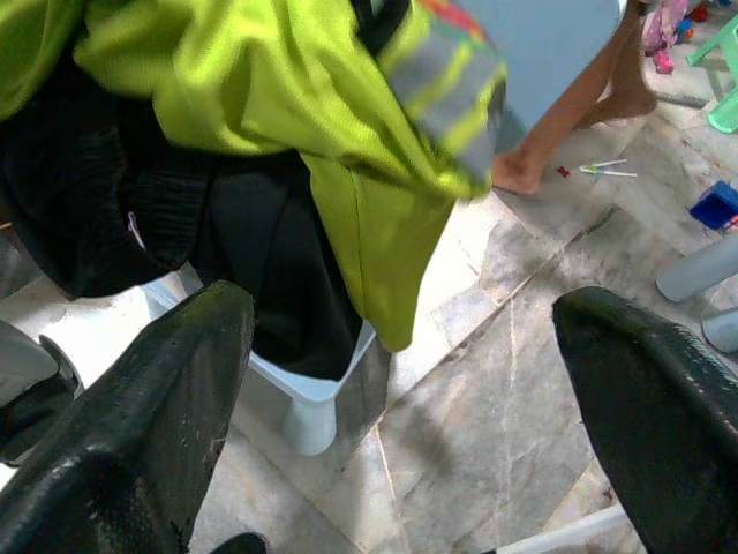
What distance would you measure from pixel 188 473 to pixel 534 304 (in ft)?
3.07

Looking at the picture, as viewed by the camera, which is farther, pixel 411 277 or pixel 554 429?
pixel 554 429

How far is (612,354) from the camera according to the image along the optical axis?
0.259 ft

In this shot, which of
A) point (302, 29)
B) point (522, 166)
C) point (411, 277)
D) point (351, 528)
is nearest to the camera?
point (302, 29)

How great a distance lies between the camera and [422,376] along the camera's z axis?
33.12 inches

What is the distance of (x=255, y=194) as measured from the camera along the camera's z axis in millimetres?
230

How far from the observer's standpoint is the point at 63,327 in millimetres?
765

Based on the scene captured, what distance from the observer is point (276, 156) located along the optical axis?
0.23 m

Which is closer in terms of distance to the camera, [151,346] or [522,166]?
[151,346]

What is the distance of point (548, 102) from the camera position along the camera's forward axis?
399mm

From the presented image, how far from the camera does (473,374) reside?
857mm

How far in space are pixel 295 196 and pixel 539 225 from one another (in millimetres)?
881

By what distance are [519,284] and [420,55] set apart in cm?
79.4

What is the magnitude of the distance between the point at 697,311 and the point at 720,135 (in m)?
0.57

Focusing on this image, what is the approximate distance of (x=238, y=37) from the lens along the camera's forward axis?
17.8 centimetres

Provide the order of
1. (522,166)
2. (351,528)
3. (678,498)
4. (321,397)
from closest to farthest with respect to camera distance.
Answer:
1. (678,498)
2. (321,397)
3. (351,528)
4. (522,166)

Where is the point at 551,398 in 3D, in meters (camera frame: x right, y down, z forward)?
(0.339, 0.230, 0.861)

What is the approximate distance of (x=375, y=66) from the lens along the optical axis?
210mm

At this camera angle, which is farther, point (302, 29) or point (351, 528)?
point (351, 528)

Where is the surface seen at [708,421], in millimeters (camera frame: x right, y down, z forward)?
(44, 19, 59)

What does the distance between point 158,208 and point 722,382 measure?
222mm

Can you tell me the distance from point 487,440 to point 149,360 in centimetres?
83.4

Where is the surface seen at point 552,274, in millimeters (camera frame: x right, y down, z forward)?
(384, -4, 968)
